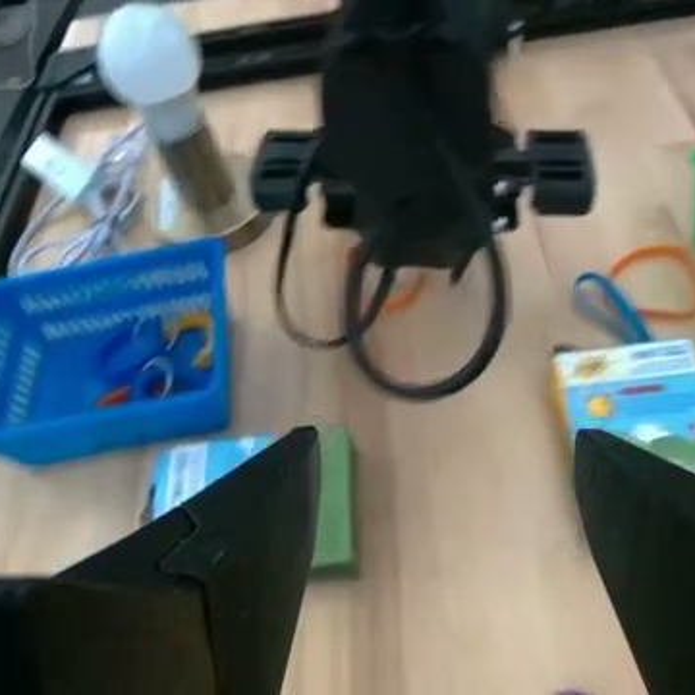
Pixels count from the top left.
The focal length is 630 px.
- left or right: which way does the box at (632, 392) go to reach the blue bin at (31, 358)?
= left
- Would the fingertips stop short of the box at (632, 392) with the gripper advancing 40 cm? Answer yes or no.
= no
